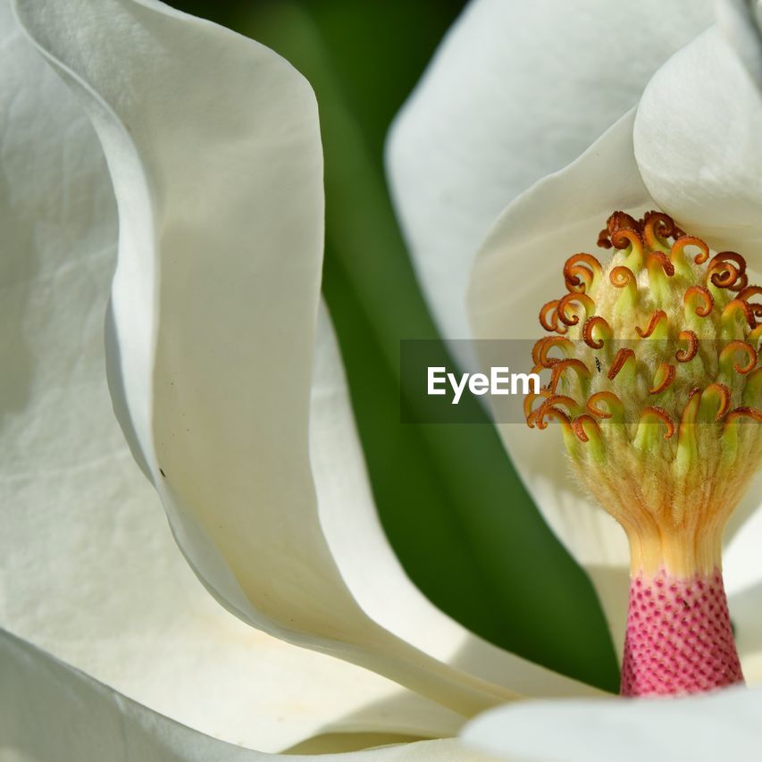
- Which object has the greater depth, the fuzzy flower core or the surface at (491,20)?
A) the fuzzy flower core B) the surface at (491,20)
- B
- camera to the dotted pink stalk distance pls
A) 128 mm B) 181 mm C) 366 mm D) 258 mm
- B
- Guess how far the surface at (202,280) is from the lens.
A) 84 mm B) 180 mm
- B
